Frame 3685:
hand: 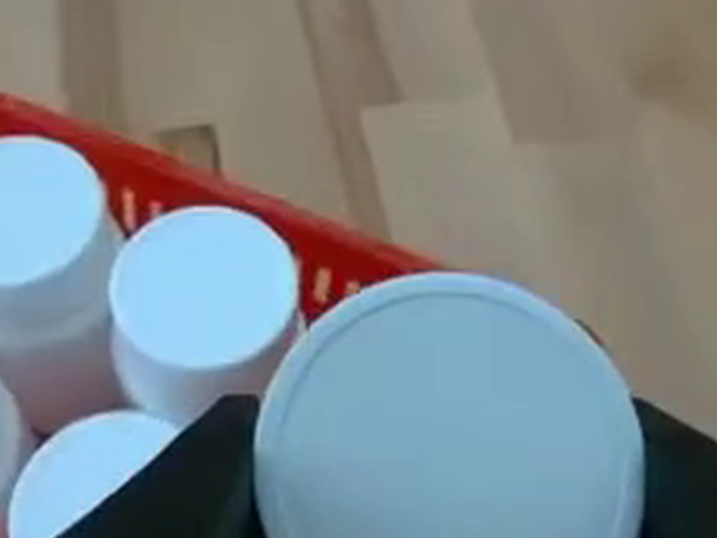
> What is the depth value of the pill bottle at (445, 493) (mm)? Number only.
90
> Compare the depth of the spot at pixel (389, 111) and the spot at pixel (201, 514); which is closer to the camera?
spot at pixel (201, 514)
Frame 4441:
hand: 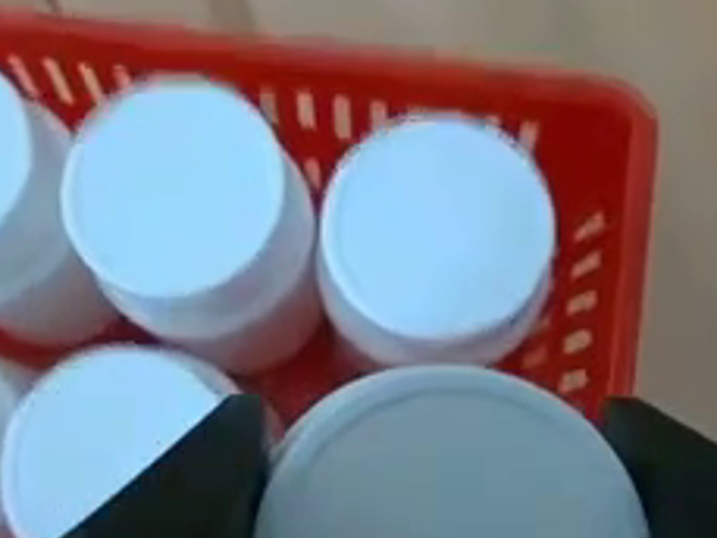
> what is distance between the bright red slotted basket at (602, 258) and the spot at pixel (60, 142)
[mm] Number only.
93
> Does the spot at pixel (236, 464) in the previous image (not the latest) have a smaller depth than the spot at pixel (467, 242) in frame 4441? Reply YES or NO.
YES.
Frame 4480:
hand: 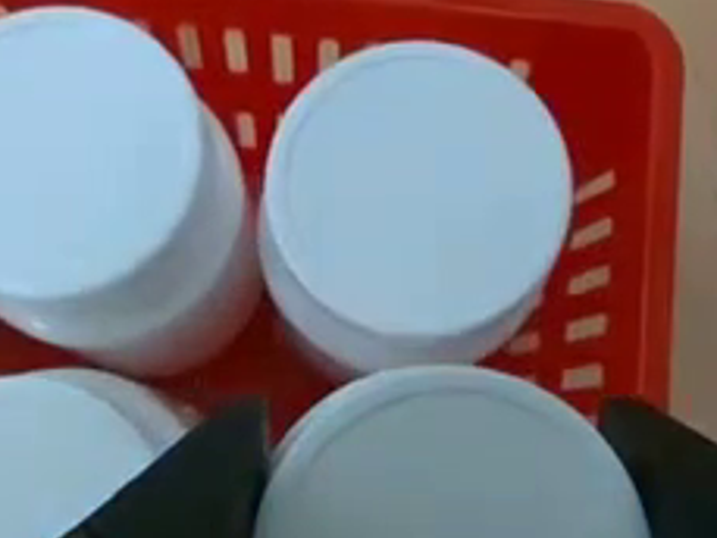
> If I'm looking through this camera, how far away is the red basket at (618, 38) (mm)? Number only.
136
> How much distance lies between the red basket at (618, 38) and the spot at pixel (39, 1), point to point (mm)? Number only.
80
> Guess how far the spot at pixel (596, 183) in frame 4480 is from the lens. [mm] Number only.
145
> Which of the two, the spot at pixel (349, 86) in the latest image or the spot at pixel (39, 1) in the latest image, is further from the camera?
spot at pixel (39, 1) in the latest image
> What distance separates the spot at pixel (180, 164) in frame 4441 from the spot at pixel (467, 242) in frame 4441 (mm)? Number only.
46
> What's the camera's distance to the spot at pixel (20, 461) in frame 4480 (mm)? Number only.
113
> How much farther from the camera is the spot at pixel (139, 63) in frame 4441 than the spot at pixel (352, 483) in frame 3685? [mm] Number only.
91
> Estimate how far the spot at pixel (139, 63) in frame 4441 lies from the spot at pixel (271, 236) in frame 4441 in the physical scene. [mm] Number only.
49
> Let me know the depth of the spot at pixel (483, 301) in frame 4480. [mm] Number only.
114
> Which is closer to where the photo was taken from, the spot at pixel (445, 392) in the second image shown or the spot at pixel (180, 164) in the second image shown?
spot at pixel (445, 392) in the second image shown
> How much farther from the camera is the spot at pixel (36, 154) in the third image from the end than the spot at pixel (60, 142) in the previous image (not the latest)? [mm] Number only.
34
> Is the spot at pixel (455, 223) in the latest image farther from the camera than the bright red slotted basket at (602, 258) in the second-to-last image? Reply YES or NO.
NO.
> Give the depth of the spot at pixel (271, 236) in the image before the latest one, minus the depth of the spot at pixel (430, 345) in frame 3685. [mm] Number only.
59
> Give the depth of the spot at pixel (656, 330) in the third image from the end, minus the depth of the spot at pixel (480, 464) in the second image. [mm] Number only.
191
